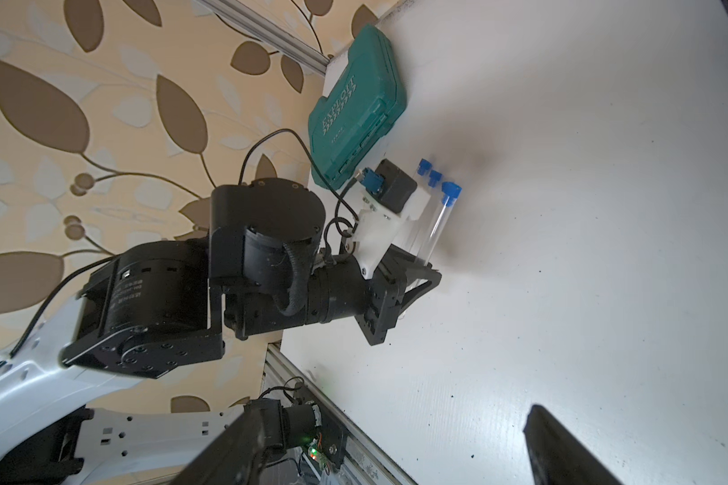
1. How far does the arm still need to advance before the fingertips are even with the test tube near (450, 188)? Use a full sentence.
The fingertips would come level with the test tube near (450, 188) after a forward move of 32.2 centimeters.
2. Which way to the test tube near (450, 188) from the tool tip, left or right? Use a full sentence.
The test tube near (450, 188) lies to the gripper's right.
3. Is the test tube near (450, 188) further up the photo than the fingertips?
Yes.
